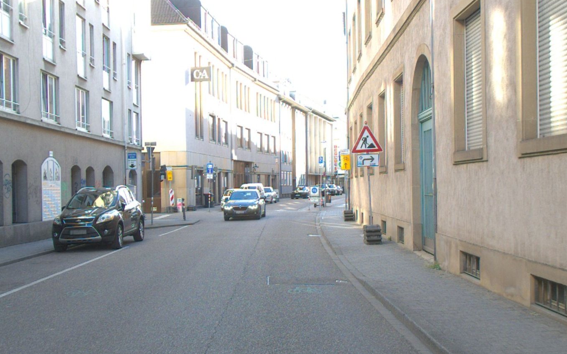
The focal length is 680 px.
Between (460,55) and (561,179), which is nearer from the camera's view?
(561,179)

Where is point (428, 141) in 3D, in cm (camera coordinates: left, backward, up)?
(-311, -1460, 72)

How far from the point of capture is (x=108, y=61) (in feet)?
97.4

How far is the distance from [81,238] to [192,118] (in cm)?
3105

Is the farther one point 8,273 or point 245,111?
point 245,111

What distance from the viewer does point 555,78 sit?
7.81 m

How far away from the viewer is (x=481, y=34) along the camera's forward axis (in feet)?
34.1

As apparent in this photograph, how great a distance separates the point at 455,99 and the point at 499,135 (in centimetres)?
199

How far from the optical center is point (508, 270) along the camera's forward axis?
8.83 m

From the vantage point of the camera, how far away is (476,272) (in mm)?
10359

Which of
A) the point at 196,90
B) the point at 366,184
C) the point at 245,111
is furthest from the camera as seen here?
the point at 245,111

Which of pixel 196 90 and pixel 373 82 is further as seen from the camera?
pixel 196 90

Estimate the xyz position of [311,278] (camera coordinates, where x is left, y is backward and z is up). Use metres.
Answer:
(-0.47, -11.55, -1.66)

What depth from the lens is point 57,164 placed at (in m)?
22.7

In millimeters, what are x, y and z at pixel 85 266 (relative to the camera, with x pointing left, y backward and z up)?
(4233, -14281, -1815)

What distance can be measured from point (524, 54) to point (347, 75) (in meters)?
24.3

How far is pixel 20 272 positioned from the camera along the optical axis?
534 inches

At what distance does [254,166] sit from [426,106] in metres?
55.8

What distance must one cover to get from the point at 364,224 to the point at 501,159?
16.6 m

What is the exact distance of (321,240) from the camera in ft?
66.1

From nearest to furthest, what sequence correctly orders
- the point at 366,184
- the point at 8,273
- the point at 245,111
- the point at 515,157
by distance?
the point at 515,157 < the point at 8,273 < the point at 366,184 < the point at 245,111

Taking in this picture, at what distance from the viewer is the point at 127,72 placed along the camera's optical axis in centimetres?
3255

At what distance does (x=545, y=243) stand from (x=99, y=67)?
23.3 metres
